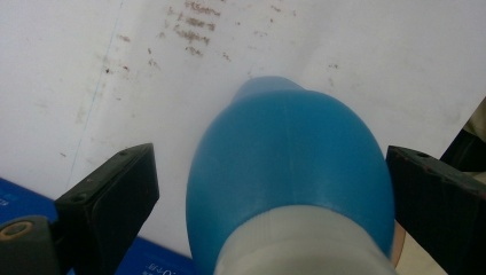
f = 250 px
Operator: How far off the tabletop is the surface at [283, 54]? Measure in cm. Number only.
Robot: 0.0
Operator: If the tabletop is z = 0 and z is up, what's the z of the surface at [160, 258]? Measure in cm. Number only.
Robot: 1.6
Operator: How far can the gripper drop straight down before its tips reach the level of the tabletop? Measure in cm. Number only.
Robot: 11.2
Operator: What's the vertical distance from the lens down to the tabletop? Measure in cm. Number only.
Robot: 22.1
